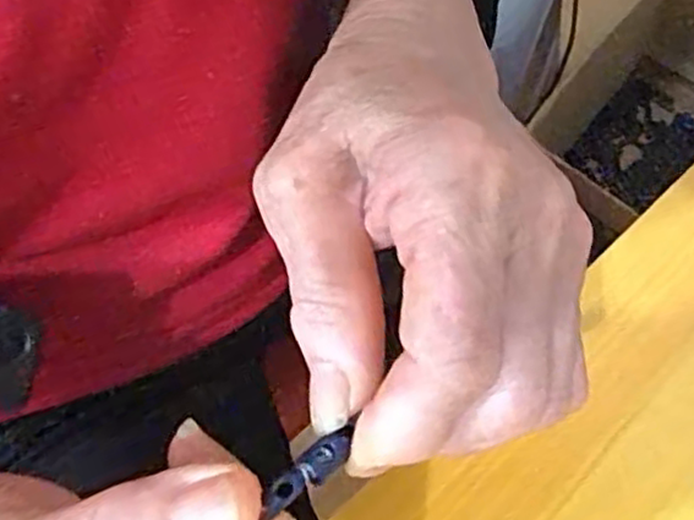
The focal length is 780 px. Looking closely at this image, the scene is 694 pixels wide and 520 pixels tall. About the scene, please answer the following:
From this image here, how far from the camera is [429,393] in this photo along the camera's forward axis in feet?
0.518

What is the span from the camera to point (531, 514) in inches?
10.95

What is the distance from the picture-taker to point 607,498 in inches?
10.97

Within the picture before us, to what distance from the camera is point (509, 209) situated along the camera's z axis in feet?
0.524

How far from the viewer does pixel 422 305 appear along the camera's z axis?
0.158 meters

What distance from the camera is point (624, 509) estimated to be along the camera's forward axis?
0.907 ft

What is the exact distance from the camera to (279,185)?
180mm

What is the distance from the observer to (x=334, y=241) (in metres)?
0.182

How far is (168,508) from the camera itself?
0.165 metres

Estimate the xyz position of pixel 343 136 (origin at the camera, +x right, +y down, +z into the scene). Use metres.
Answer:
(0.000, -0.029, 0.180)
